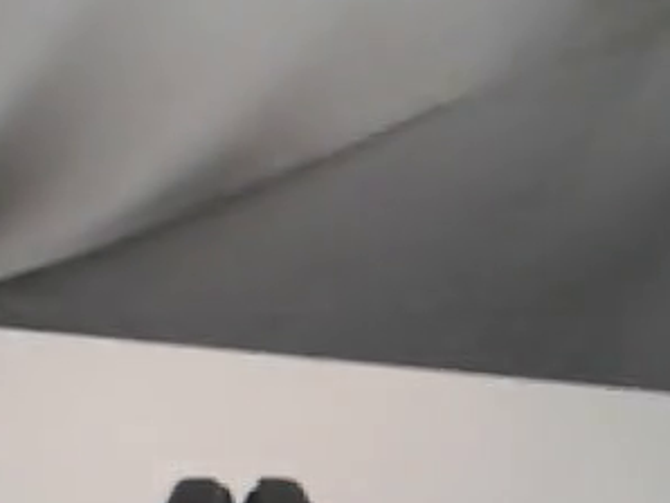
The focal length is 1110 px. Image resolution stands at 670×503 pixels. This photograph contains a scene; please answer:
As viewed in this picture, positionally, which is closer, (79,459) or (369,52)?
(79,459)

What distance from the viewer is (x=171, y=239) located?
1092 mm

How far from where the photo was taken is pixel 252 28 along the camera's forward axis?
3.124ft

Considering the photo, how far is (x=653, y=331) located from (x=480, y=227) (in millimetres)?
182

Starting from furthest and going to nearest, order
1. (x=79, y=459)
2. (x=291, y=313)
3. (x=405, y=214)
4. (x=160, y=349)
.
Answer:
(x=291, y=313)
(x=405, y=214)
(x=160, y=349)
(x=79, y=459)

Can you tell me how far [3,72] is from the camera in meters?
0.99

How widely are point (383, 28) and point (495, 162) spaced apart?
6.10 inches

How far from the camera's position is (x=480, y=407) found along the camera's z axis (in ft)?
2.45

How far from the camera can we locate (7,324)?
3.918ft

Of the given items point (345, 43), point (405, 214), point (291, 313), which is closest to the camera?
point (345, 43)

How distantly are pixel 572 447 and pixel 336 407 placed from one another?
154 millimetres

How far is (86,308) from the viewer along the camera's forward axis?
1.16 metres

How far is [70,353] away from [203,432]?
0.15 meters

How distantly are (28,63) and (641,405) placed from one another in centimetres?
59.6

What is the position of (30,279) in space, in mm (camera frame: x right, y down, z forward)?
(-324, 29, 1156)

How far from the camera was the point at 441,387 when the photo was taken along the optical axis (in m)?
0.77

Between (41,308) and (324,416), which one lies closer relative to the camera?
(324,416)

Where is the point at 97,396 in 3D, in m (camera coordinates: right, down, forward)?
(-0.170, 0.104, 0.778)

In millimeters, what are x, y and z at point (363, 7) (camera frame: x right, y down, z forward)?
(22, -199, 928)

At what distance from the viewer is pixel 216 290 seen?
3.655 ft

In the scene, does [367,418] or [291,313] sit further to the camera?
[291,313]

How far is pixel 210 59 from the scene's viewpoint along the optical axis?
97.4 cm

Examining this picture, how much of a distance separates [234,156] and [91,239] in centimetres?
18.4
